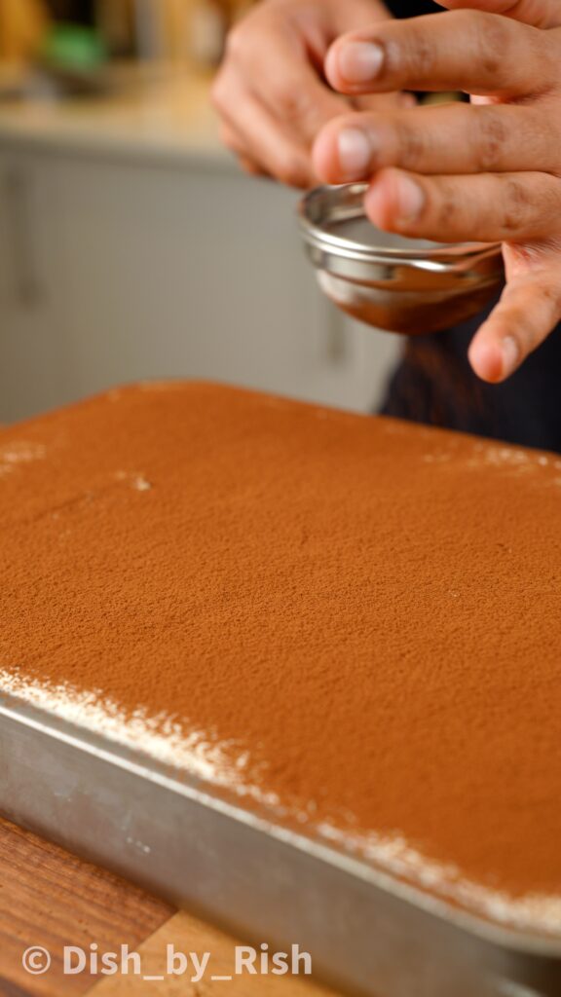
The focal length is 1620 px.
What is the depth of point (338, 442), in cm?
58.2
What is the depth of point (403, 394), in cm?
78.3
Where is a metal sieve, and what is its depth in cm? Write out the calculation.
Pixel: (393, 267)
Edge pixels: (302, 230), (485, 303)
Size in pixels = √((485 - 302)² + (303 - 230)²) = 197 px
Real size ≈ 7.0 cm
Distance = focal length · real size / size in pixels = 1620 · 7.0 / 197 = 57.6 cm
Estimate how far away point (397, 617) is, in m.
0.46
